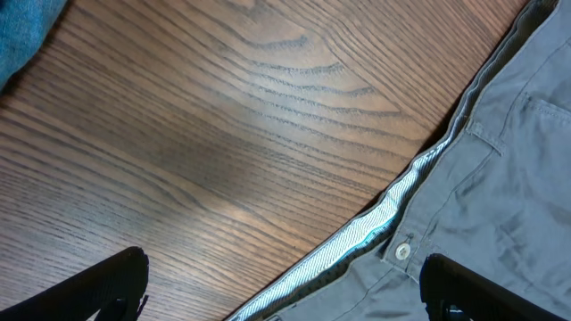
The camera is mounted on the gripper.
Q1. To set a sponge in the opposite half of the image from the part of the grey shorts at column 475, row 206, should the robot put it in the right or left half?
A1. Left

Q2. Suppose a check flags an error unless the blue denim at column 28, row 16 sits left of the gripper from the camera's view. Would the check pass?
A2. Yes

